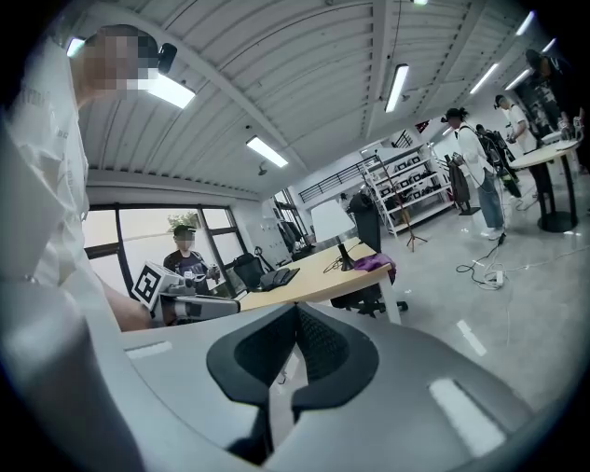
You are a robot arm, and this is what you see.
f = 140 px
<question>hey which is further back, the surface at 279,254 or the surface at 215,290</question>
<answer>The surface at 279,254</answer>
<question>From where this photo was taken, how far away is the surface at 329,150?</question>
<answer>~3.65 m</answer>
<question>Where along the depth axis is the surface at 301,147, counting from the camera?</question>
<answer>~3.03 m</answer>
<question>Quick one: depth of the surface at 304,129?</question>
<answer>~2.41 m</answer>
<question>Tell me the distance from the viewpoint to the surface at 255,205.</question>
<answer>~4.45 m</answer>
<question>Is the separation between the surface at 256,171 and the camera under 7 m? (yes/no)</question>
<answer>Yes</answer>
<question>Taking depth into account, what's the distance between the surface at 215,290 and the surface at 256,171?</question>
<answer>~2.90 m</answer>
